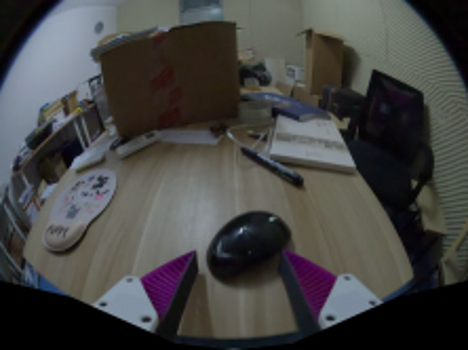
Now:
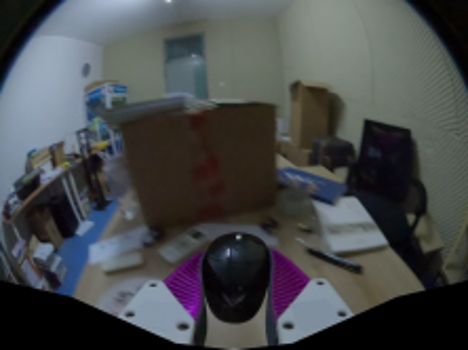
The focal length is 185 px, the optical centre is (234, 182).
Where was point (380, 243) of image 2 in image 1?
[344, 164]
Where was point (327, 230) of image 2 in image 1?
[276, 137]
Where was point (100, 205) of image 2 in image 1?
hidden
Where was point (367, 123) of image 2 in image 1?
[376, 74]
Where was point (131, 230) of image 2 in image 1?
[108, 141]
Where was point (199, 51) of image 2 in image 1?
[216, 2]
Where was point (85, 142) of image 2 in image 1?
[96, 88]
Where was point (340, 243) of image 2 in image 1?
[284, 149]
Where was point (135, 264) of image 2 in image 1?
[97, 161]
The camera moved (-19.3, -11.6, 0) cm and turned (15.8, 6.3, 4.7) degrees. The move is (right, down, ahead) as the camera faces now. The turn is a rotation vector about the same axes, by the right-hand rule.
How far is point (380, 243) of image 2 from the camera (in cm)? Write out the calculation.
Match in image 1: (344, 164)
Lens distortion: too large to triangulate
Estimated depth ~ 33.2 cm
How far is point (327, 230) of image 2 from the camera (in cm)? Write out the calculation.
Match in image 1: (276, 137)
Lens distortion: too large to triangulate
Estimated depth ~ 41.7 cm
